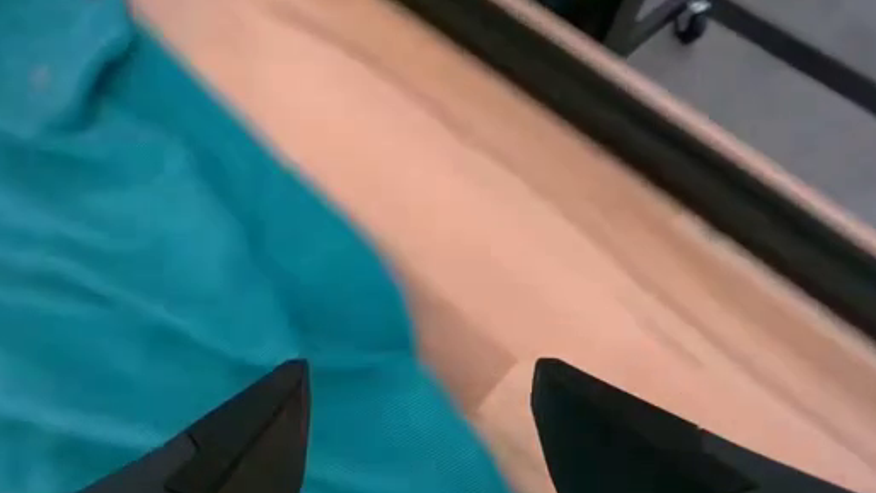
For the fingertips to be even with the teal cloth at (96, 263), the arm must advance 13.7 cm.
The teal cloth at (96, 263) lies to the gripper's left.
